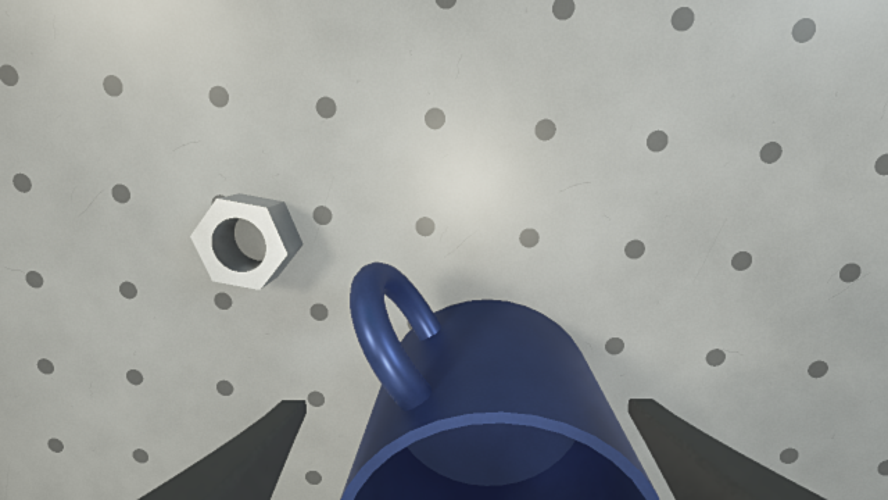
how far left-right is the mug relative to the hand
Tell me briefly. -> Approximately 0.4 cm to the right.
alignment move for the nut? Tell me briefly. -> Roughly 9.2 cm to the left and 2.6 cm up.
how far is the hand from pixel (x=469, y=106) at the finger tips
Answer in a sentence. -> That's about 10.7 cm.
